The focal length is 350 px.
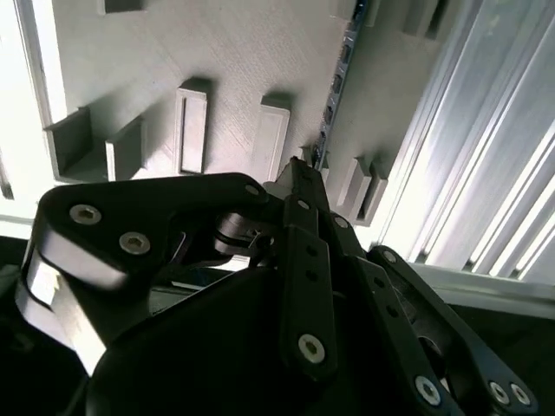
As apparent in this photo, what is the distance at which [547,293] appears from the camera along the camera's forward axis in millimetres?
282

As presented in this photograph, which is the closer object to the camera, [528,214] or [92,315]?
[92,315]

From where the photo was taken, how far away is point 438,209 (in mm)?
244

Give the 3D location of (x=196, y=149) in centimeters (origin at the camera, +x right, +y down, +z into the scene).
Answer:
(-4.9, -3.4, 21.0)

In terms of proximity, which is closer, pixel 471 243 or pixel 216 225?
pixel 216 225

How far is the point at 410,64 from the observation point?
18.9 cm

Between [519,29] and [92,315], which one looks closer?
[92,315]

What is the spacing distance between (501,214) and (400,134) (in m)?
0.105

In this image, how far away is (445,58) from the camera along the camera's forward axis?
0.626 ft

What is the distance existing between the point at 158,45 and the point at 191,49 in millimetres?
18

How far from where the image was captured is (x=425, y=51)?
18.5 centimetres

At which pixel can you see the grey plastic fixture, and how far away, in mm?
(130, 52), 190 mm

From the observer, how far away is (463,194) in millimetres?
237

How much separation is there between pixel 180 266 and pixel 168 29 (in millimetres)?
142

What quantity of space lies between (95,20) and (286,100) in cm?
11.1

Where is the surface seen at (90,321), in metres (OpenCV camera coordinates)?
(-0.036, 0.023, 0.066)

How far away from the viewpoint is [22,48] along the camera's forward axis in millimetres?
198

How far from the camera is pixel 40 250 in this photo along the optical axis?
2.86 inches
